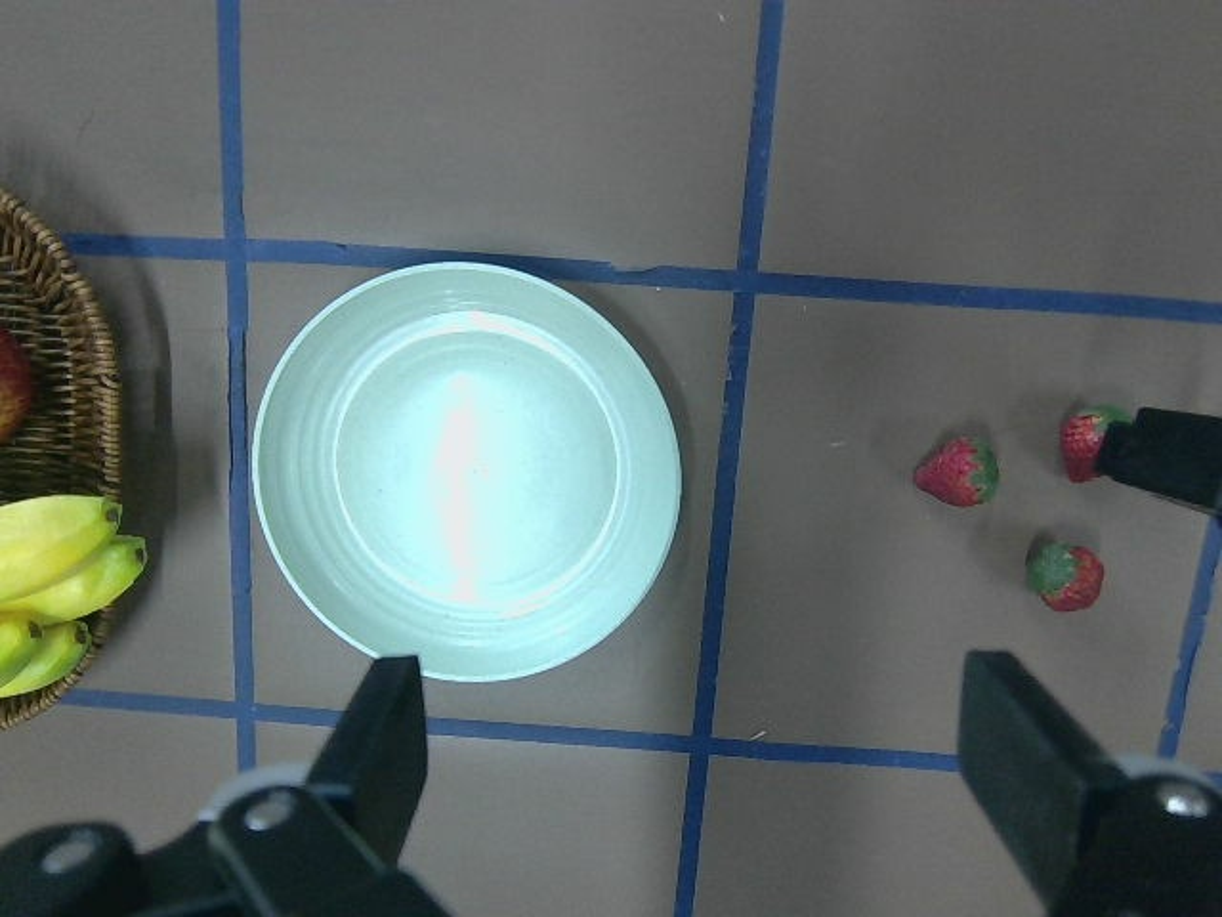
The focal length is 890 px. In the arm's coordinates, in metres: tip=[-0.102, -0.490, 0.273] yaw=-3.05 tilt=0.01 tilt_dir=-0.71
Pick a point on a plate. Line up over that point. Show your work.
Plate: pixel (466, 469)
Spot straight below the gripper: (667, 429)
Gap right in the picture ≈ -0.096 m
Gap up in the picture ≈ -0.021 m
Picture right, in the arm's axes = (cos(yaw), sin(yaw)) = (cos(-3.05), sin(-3.05)) = (-0.996, -0.091)
Picture up, in the arm's axes = (-sin(yaw), cos(yaw)) = (0.091, -0.996)
Move = gap right × picture right + gap up × picture up = -0.096 × (-0.996, -0.091) + (-0.021) × (0.091, -0.996) = (0.094, 0.030) m
Target = tip + move = (-0.102, -0.490) + (0.094, 0.030) = (-0.008, -0.460) m
Distance to move = √(0.094² + 0.030²) = 0.099 m
Lined up to begin with (within 0.02 m)? 0.099 ≥ 0.02, so no
